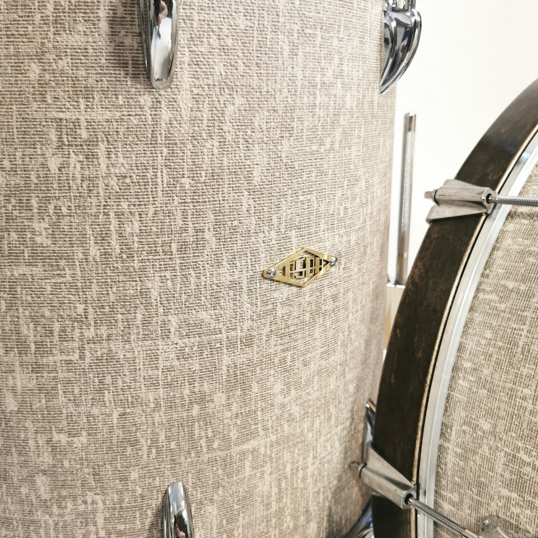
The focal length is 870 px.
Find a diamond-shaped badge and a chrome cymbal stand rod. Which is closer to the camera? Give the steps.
Diamond-shaped badge: at (301, 267), depth ≈ 63.3 cm
Chrome cymbal stand rod: at (405, 198), depth ≈ 88.4 cm
Comparison: 63.3 < 88.4
Closer to the camera: diamond-shaped badge
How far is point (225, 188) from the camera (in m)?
0.590
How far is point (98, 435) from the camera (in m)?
0.595
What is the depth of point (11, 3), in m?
0.538
